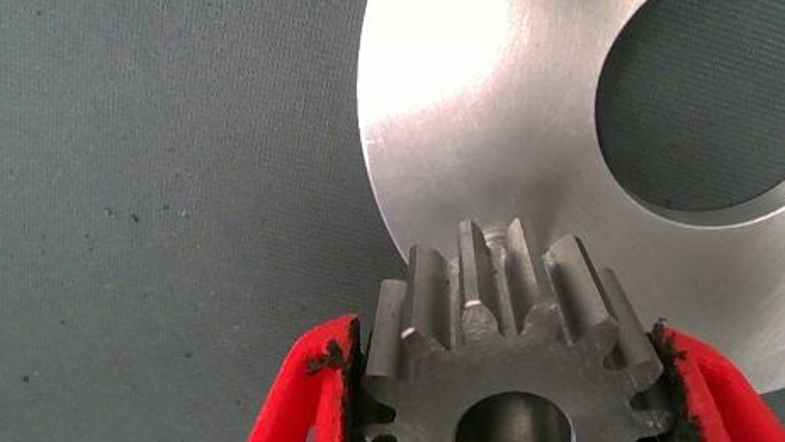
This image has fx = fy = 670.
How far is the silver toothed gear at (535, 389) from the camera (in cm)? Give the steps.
Actual span ≈ 3.7 cm
Opposite edges: (367, 387), (658, 392)
Span in pixels = √((658 − 367)² + (392 − 387)²) = 291 px
Depth = focal length × actual span ÷ span in pixels = 670 × 3.7 ÷ 291 = 8.5 cm
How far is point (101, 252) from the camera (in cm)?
14.1
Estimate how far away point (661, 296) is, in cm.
14.0
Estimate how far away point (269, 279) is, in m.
0.144
